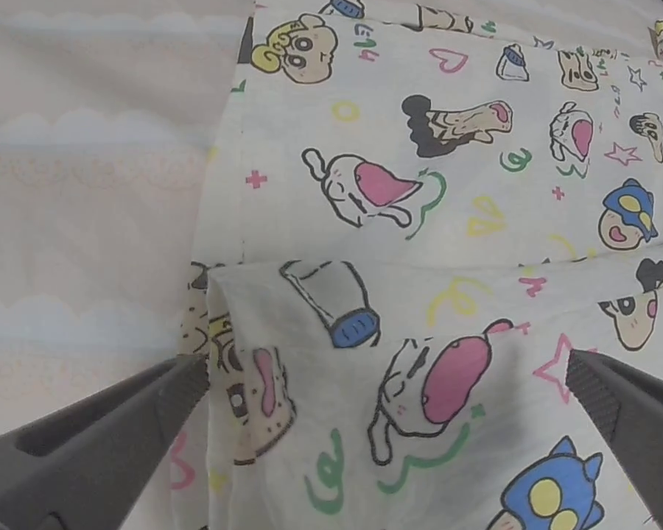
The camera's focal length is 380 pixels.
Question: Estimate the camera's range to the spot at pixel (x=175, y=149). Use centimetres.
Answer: That's 14.4 centimetres.

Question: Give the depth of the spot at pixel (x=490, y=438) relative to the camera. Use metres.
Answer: Maybe 0.113 metres.

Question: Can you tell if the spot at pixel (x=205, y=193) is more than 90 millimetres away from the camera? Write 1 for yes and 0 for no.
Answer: 1

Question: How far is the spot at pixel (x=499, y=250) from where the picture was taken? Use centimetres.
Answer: Its depth is about 14.8 centimetres.

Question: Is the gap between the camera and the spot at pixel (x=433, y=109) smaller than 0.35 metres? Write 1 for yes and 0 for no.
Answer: 1

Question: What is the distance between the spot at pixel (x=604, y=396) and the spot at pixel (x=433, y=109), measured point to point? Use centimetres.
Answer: Close to 14.7 centimetres.

